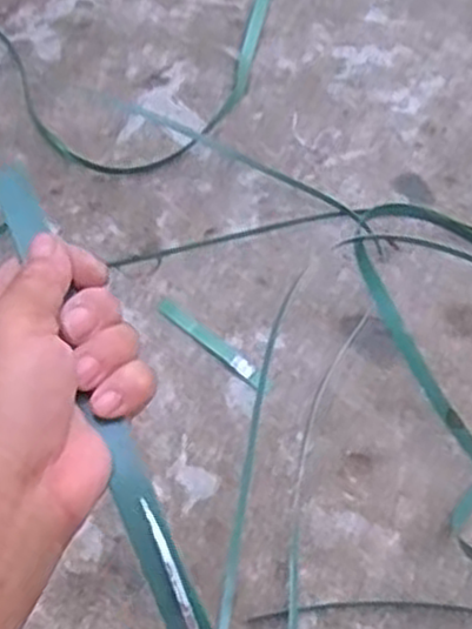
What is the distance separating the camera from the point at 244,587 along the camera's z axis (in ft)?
2.57

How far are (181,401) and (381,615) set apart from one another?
28.2cm

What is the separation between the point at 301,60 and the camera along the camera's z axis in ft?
3.69

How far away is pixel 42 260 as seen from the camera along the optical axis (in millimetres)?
345

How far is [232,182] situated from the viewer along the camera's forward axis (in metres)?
1.03

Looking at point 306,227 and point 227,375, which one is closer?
point 227,375

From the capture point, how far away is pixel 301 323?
3.072 feet

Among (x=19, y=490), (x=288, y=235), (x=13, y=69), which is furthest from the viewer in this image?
(x=13, y=69)

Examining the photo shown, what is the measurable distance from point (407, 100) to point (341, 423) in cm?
43.8

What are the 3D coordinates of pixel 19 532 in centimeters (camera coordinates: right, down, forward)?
(-7.2, 7.2, 28.7)

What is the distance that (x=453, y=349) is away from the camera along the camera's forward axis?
0.93 meters

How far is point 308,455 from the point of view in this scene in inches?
33.65

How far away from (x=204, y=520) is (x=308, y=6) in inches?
26.91

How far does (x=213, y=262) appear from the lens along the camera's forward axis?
980mm

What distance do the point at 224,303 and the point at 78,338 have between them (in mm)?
616

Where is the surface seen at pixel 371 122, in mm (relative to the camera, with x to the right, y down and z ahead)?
(158, -223, 1084)

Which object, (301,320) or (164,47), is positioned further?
(164,47)

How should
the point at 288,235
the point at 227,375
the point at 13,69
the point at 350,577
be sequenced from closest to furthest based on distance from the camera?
the point at 350,577 → the point at 227,375 → the point at 288,235 → the point at 13,69

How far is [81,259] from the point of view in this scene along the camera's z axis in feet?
1.16

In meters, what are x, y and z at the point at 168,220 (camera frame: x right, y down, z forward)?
(-0.075, -0.104, 1.013)

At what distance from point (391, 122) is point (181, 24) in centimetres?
29.9

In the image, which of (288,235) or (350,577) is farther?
(288,235)

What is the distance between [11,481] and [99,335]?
2.89 inches
